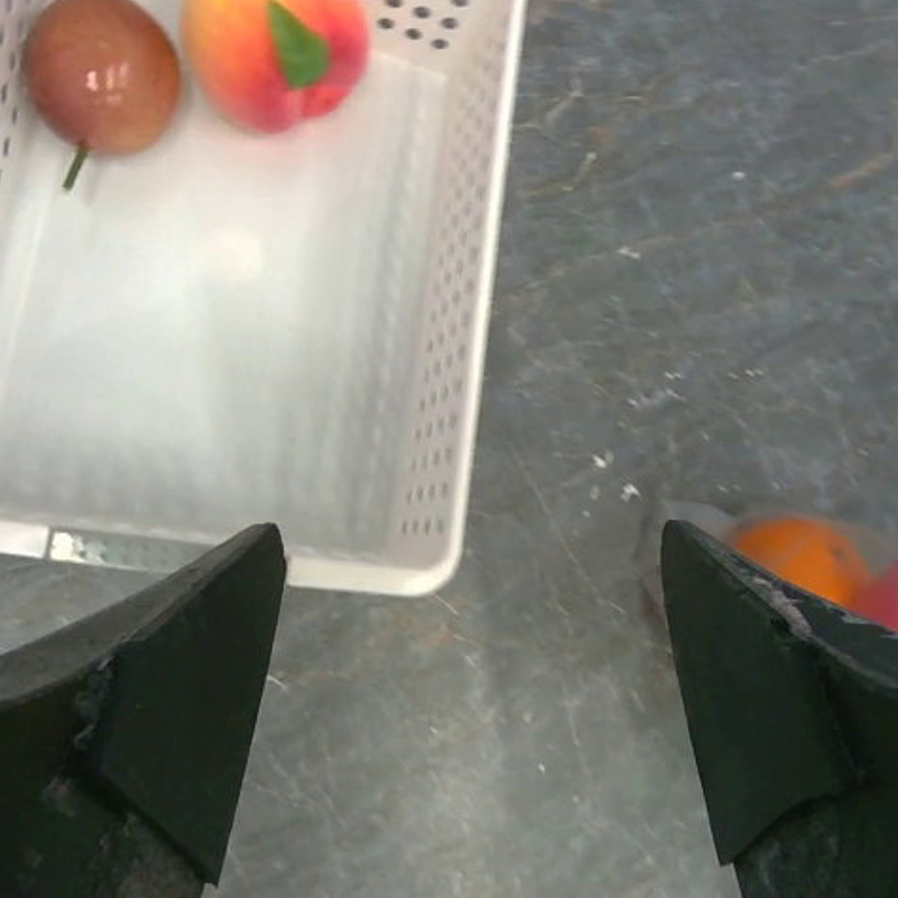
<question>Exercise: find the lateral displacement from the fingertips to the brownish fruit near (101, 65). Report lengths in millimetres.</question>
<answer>Left by 150 millimetres</answer>
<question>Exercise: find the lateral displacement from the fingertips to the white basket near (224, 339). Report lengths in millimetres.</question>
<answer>Left by 117 millimetres</answer>
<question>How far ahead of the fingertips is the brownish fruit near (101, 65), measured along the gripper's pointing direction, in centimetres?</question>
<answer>Approximately 22.9 centimetres</answer>
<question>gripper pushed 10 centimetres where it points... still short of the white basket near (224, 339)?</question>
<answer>Yes</answer>
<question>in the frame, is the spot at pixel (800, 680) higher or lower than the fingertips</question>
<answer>Lower</answer>
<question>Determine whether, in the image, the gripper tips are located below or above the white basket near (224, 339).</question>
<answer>Below</answer>
